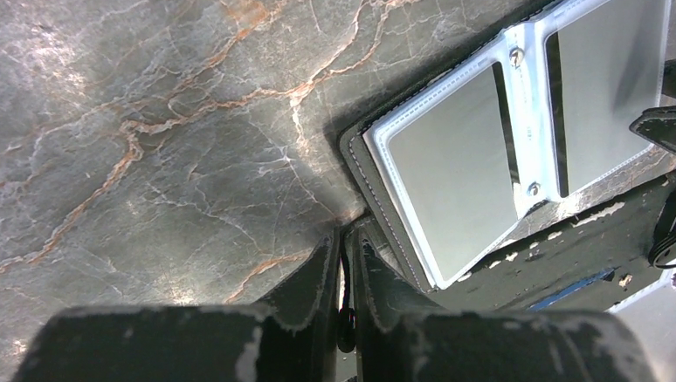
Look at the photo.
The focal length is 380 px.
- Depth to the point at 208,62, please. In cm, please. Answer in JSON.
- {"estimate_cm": 10.6}
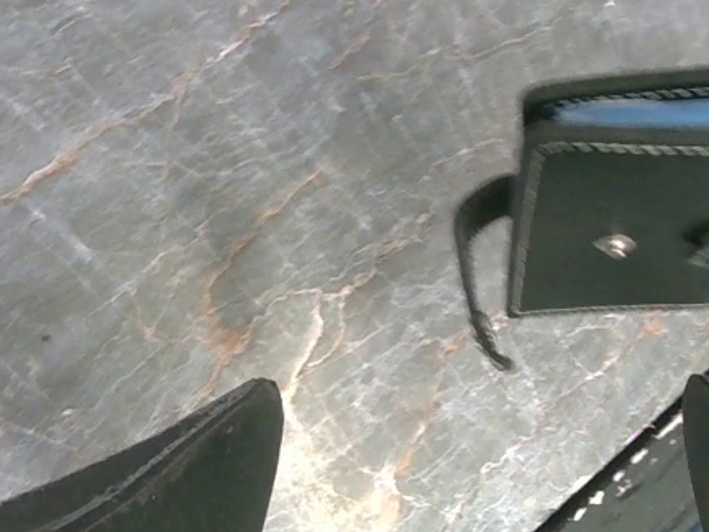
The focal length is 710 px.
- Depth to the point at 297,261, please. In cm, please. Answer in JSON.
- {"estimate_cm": 25.2}
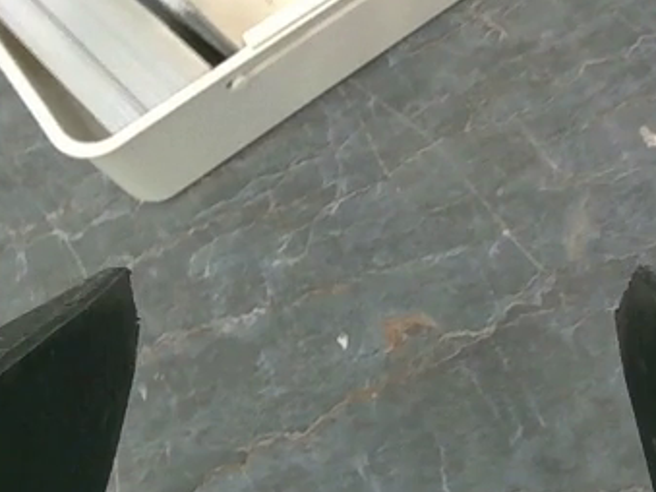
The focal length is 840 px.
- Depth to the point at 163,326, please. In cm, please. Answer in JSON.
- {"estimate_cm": 31.3}
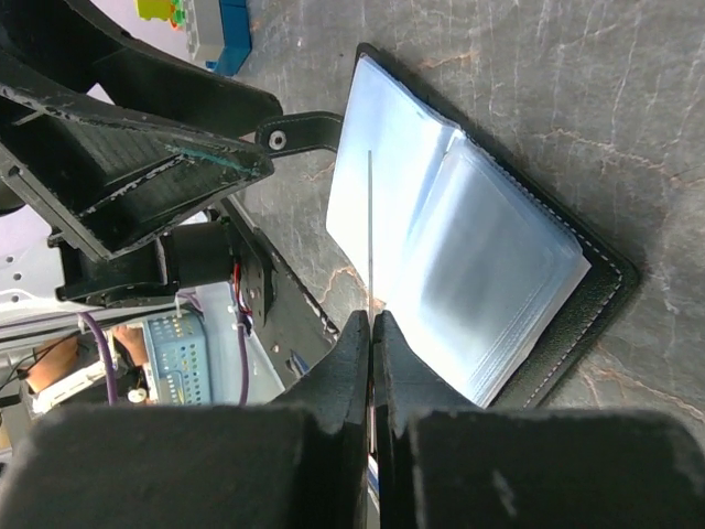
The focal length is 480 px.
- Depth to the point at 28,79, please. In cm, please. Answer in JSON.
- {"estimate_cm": 17.3}
